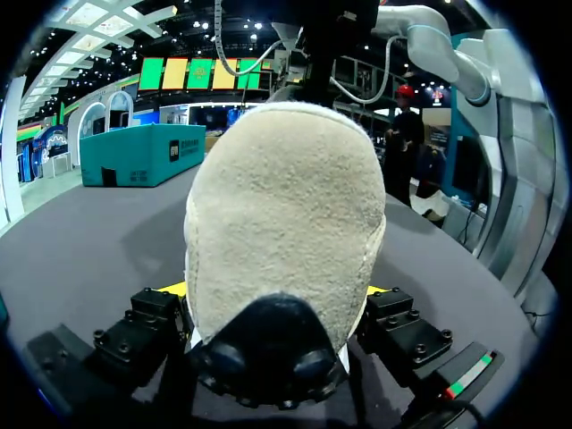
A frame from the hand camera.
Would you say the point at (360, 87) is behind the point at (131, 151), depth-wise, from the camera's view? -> yes
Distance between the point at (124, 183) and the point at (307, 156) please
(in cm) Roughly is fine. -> 47 centimeters
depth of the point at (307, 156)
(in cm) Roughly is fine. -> 5 centimeters
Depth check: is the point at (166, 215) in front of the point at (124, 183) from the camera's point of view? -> yes
